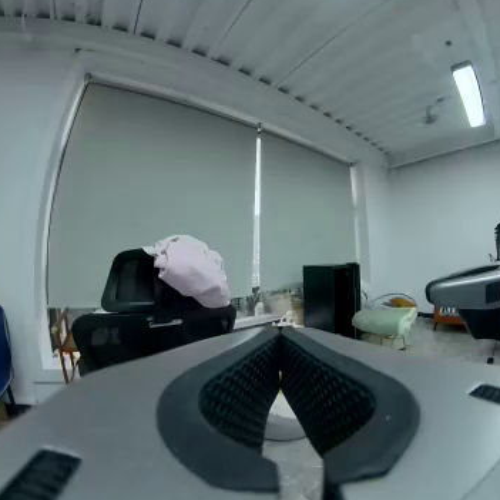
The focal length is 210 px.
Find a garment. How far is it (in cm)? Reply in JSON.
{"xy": [187, 264], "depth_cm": 51.7}
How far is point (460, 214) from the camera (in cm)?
280.5
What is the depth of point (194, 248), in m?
0.577
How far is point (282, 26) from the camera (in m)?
1.427
